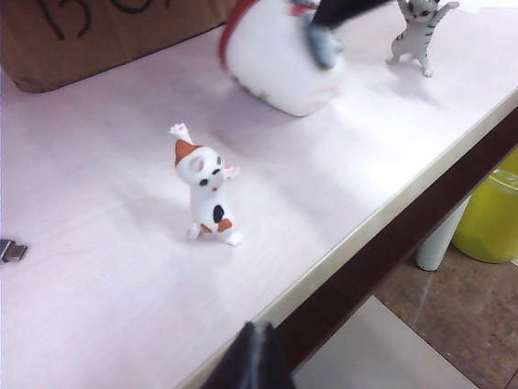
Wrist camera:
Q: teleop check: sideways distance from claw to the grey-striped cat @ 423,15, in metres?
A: right 0.084 metres
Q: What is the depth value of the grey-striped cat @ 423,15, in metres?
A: approx. 0.264 metres
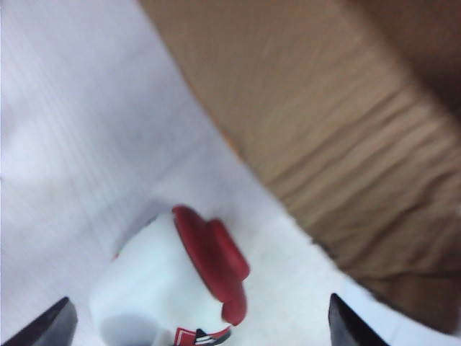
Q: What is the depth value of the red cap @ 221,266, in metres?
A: approx. 0.161 metres
